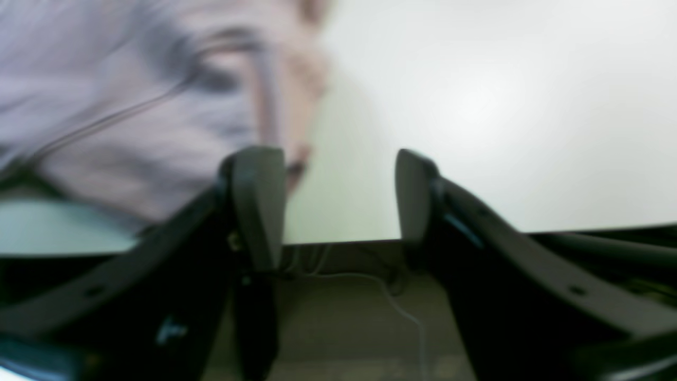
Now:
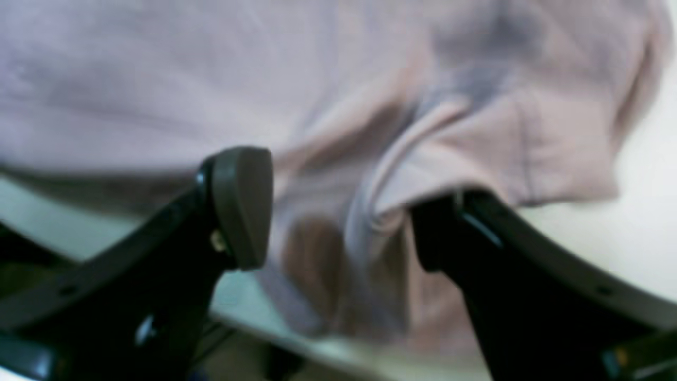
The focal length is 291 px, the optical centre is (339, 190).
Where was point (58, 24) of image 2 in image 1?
out of view
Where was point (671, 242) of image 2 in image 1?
[387, 88]
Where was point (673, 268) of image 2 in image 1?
[393, 104]
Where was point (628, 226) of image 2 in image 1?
[357, 85]
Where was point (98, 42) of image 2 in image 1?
out of view
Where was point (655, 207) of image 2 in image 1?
[370, 68]
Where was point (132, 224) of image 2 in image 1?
out of view
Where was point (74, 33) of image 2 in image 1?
out of view
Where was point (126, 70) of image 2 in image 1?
out of view
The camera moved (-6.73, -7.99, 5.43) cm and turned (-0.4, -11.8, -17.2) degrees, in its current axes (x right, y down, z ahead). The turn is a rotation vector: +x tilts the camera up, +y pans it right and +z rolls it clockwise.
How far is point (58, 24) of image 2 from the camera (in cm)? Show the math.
In image 1: out of view, so can't triangulate
Depth by eye ≈ 16.4 cm
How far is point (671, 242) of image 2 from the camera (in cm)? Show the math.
In image 1: (387, 88)
Lens distortion: too large to triangulate
Depth by eye ≈ 13.9 cm
